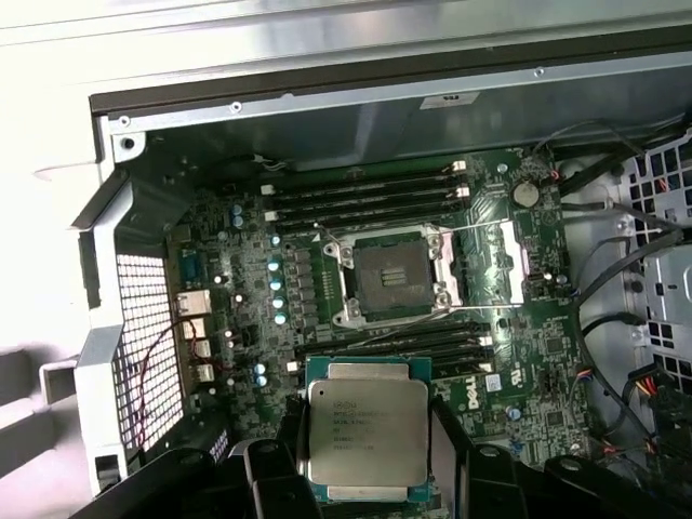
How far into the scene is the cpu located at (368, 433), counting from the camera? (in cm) Looks like 14.7 cm.
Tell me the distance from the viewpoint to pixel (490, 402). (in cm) Depth: 34.0 cm.
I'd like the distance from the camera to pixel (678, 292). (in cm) Maybe 26.1 cm.
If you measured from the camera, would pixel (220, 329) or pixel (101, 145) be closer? Pixel (101, 145) is nearer the lens.
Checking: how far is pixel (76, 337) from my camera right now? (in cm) Looks like 34.3 cm.
